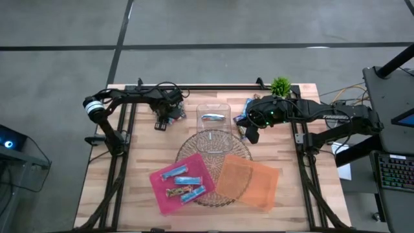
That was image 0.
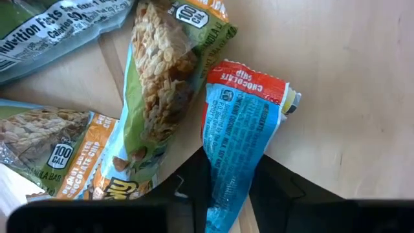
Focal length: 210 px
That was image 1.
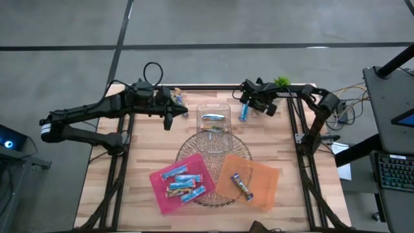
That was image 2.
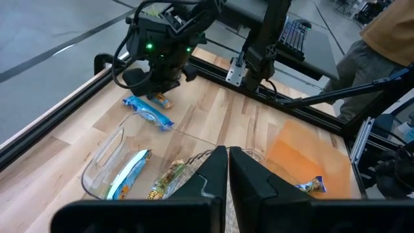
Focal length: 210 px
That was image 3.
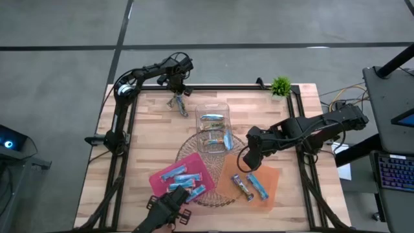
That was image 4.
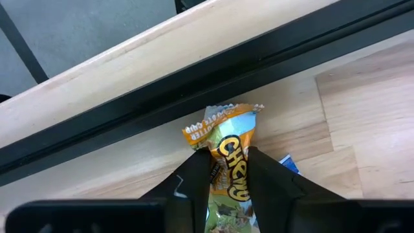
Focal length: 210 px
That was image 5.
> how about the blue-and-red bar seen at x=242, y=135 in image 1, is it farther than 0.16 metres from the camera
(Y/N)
N
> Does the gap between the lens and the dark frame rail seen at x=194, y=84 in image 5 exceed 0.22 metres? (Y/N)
N
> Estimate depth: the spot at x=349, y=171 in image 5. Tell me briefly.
Depth: 0.117 metres.
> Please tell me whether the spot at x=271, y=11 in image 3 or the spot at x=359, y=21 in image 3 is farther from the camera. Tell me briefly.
Farther: the spot at x=359, y=21 in image 3
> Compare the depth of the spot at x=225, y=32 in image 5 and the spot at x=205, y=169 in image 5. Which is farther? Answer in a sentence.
The spot at x=225, y=32 in image 5, it's more distant.
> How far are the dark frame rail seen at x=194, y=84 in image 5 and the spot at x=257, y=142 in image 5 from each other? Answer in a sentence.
I get 0.051 metres.
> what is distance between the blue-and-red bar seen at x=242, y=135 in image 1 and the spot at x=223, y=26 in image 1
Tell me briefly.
About 0.040 metres, straight-line.
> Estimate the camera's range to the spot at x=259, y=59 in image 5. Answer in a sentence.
The spot at x=259, y=59 in image 5 sits about 0.087 metres away.
